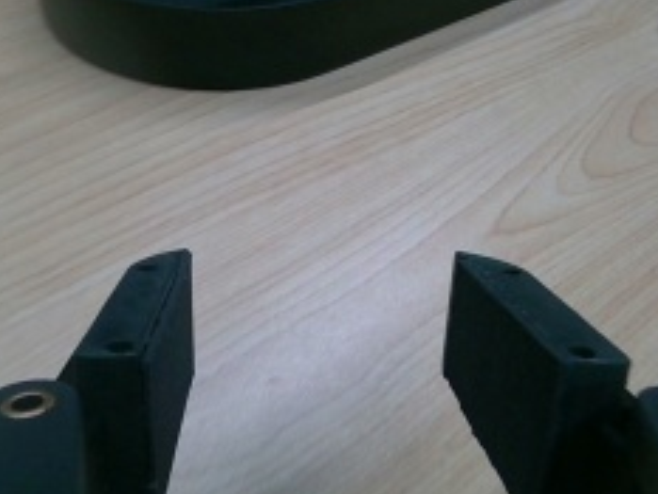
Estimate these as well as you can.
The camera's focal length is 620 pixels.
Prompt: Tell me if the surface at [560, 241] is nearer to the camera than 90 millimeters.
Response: no

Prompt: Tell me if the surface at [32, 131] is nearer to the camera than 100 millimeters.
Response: no

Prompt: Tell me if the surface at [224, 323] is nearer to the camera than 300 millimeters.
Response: yes

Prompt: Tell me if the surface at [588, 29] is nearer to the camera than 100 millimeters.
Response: no

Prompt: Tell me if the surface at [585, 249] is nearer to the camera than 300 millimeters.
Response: yes

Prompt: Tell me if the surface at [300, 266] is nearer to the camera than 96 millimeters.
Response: no

